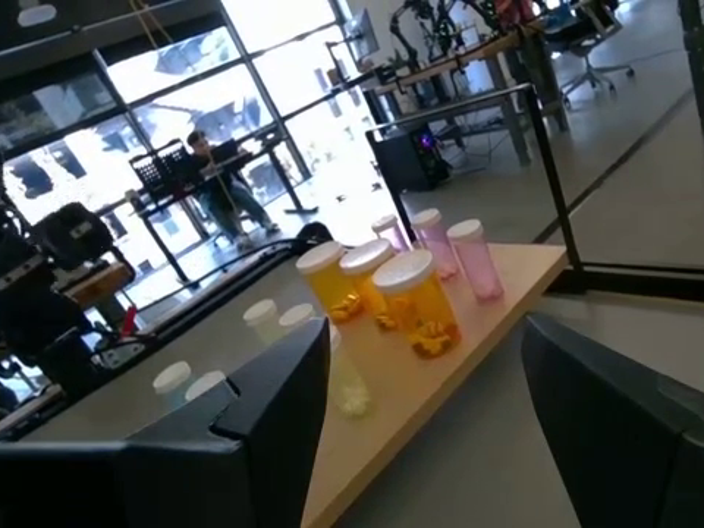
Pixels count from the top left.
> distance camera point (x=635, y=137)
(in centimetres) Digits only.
289.6
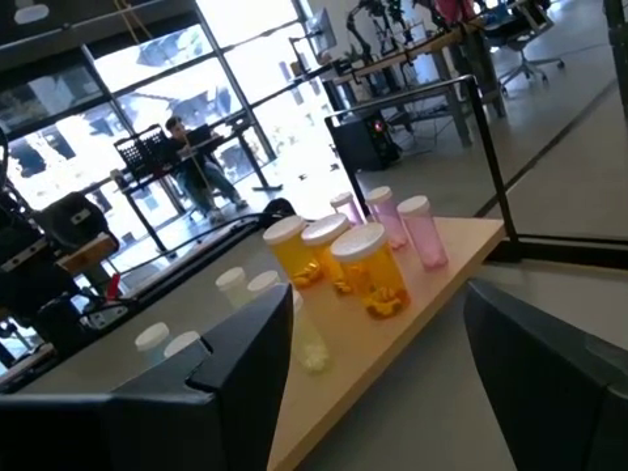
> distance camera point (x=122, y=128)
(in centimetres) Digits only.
343.3
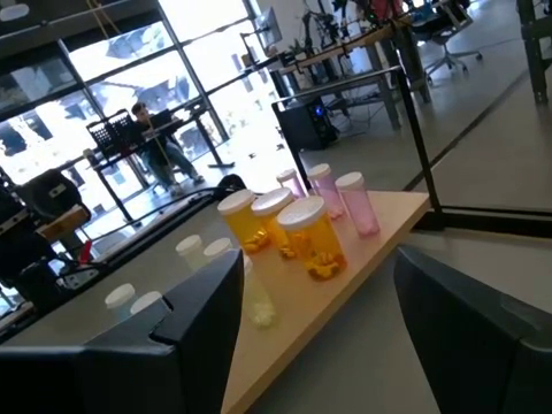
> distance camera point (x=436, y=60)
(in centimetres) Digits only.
427.2
